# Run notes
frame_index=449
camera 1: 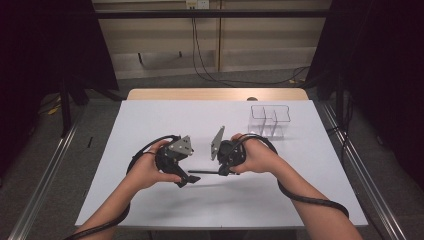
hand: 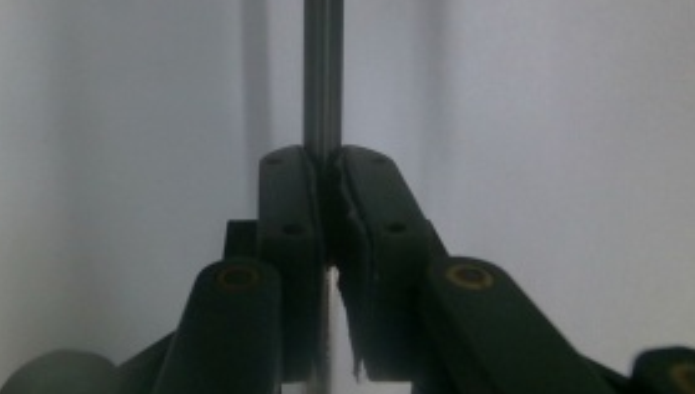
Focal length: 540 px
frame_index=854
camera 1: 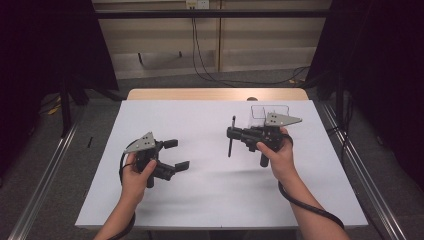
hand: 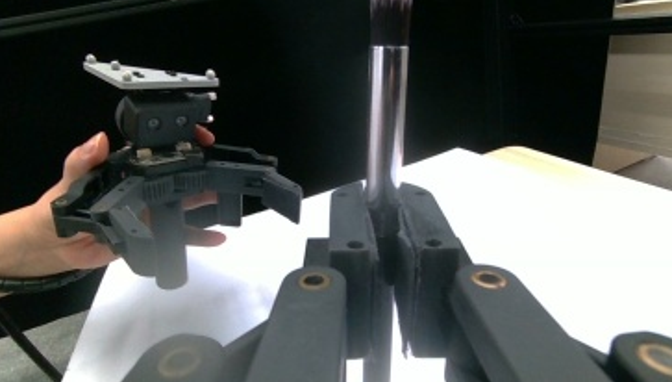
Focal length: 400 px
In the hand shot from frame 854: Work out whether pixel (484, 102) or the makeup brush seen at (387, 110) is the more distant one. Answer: pixel (484, 102)
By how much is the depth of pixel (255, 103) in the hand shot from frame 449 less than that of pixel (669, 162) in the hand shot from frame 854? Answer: 1595 mm
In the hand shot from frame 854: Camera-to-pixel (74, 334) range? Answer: 1482 mm
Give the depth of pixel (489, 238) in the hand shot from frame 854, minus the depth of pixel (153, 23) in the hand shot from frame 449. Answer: 227 mm
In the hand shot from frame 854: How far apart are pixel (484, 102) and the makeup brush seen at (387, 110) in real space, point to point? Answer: 1639 mm
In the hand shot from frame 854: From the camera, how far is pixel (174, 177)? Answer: 269 mm
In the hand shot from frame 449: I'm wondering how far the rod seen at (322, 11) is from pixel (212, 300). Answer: 50 mm
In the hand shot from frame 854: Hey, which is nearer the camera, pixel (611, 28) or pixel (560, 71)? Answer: pixel (611, 28)
